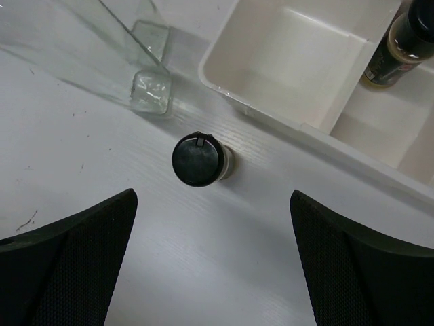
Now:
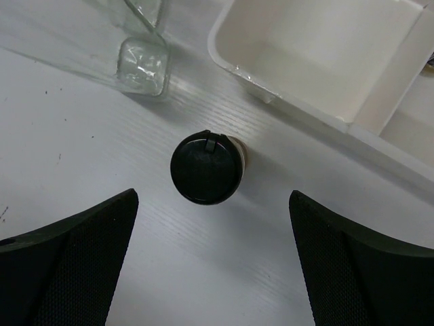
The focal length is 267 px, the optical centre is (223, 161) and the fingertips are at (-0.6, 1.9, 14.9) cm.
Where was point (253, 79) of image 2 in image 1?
[232, 95]
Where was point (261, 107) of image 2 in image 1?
[244, 119]
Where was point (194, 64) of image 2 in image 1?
[192, 89]
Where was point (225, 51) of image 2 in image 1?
[212, 76]
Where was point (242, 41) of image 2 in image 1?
[226, 68]
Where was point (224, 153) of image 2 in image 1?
[210, 147]
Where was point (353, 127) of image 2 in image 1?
[304, 126]
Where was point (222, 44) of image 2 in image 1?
[210, 71]
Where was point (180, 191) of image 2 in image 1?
[179, 177]
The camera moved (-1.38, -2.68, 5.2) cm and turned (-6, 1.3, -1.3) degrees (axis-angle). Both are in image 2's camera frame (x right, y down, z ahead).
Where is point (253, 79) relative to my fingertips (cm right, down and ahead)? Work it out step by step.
In image 1: (232, 95)
Lens distortion: small
With the camera's turn undone = (232, 95) rotated by (6, -1.3, 1.3) degrees = (228, 65)
Shift in x = 228 − 253 = -25 px
Pixels from centre = 228 − 223 = 5 px
Depth = (focal length × move right − pixels from centre × move ahead) ÷ shift = (267 × (-1.38) − 5 × 5.2) ÷ (-25) = (-368.46 − 26) ÷ (-25) = -394.46 ÷ (-25) = 15.8 cm
Right of the camera = (x − centre x) × depth ÷ focal length = (253 − 223) × 15.8 ÷ 267 = 1.8 cm
Down from the camera = (y − centre y) × depth ÷ focal length = (79 − 161) × 15.8 ÷ 267 = -4.9 cm
From the fingertips = (right, down, depth) − fingertips = (1.8, -4.9, 15.8) − (-0.6, 1.9, 14.9) = (2.4, -6.8, 0.9) cm
If I closed now, would that point be between the fingertips? no
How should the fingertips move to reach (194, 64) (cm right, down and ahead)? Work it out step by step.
In image 1: (192, 89)
Lens distortion: small
With the camera's turn undone = (192, 89) rotated by (6, -1.3, 1.3) degrees = (187, 57)
Shift in x = 187 − 194 = -7 px, too small to triangulate
Estimated depth ≈ 24.6 cm
Right of the camera = (x − centre x) × depth ÷ focal length = (194 − 223) × 24.6 ÷ 267 = -2.7 cm
Down from the camera = (y − centre y) × depth ÷ focal length = (64 − 161) × 24.6 ÷ 267 = -8.9 cm
From the fingertips = (right, down, depth) − fingertips = (-2.7, -8.9, 24.6) − (-0.6, 1.9, 14.9) = (-2.1, -10.8, 9.7) cm
If I closed now, would that point be between the fingertips? no
